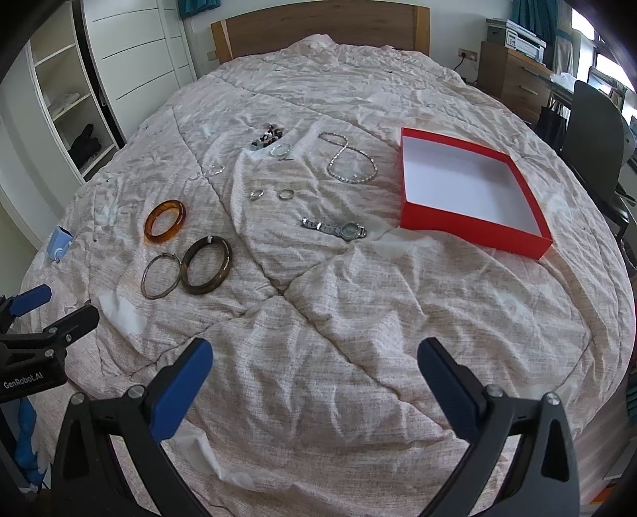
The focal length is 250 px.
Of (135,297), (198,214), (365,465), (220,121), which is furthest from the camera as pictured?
(220,121)

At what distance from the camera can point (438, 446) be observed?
121 millimetres

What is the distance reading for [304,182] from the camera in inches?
12.31

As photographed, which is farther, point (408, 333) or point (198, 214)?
point (198, 214)

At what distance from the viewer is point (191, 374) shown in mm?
80

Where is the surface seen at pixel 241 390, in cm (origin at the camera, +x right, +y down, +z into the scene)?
(-6.0, 9.9, 17.3)

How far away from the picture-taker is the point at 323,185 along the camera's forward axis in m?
0.309

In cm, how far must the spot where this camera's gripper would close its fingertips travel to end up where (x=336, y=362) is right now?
5.4

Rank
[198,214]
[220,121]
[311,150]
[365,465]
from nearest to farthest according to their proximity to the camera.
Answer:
[365,465]
[198,214]
[311,150]
[220,121]

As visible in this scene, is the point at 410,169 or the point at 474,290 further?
the point at 410,169

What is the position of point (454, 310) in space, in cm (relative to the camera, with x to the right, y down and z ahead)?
(12.5, 3.8, 19.2)

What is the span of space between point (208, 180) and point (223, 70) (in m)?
1.264

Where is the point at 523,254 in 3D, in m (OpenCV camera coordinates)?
(0.253, -0.017, 0.217)

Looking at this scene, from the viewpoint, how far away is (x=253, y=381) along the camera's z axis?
174 millimetres

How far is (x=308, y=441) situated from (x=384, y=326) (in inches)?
4.28

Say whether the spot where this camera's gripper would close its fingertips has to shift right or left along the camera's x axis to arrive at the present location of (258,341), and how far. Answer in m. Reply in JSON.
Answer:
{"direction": "left", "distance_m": 0.049}

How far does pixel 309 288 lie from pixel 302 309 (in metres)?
0.021

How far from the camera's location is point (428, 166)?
1.072 ft

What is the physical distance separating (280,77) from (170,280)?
0.941m

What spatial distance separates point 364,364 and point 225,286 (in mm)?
164

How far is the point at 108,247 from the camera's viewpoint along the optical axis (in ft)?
1.002

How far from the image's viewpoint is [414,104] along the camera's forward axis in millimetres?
512

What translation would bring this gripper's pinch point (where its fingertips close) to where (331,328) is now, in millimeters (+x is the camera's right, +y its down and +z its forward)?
(11, 11, 59)

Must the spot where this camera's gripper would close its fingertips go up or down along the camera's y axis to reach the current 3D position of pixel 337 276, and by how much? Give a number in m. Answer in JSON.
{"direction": "up", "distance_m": 0.029}

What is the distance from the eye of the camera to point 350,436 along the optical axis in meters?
0.141

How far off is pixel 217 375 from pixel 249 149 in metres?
0.369

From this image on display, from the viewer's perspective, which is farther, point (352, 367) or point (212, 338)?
point (212, 338)
